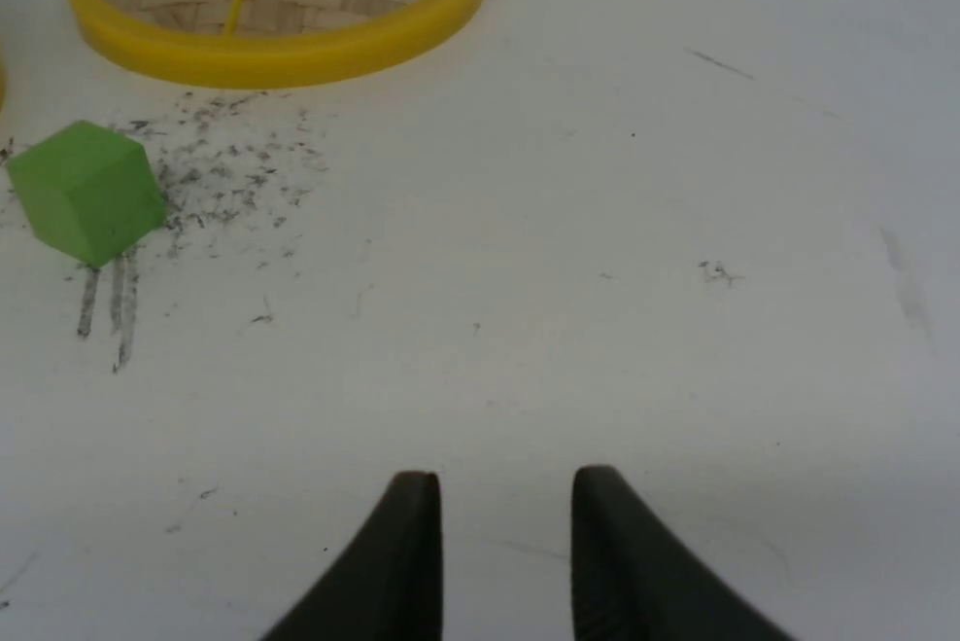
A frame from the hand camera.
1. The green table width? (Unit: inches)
Green table not visible
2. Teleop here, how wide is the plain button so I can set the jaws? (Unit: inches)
Not in frame
3. Find a green block and give the pixel.
85,189
